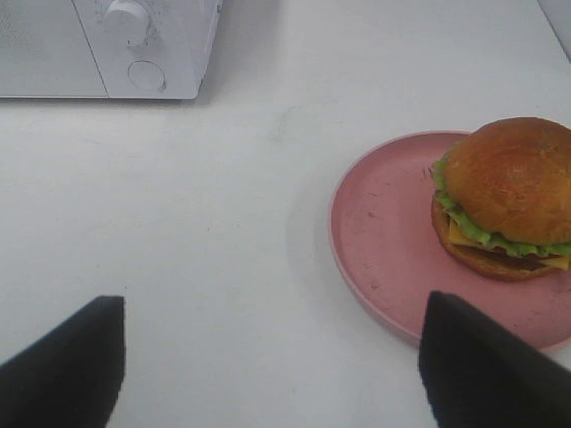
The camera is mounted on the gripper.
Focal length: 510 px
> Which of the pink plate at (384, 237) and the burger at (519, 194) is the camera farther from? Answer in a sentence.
Of the pink plate at (384, 237) and the burger at (519, 194), the more remote from the camera is the pink plate.
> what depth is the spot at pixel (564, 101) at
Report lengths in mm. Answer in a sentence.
From the lens, the spot at pixel (564, 101) is about 524 mm away.
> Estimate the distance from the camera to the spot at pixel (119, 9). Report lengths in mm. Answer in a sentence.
The spot at pixel (119, 9) has a depth from the camera of 421 mm.
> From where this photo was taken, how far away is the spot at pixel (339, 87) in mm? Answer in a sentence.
Measured from the camera, the spot at pixel (339, 87) is 547 mm away.
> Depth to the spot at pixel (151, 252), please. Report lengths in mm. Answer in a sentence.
The z-distance from the camera to the spot at pixel (151, 252) is 422 mm.
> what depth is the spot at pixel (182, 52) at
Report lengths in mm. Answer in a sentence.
The spot at pixel (182, 52) appears at a camera distance of 470 mm.
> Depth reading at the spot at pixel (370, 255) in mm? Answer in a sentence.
The camera depth at the spot at pixel (370, 255) is 412 mm.
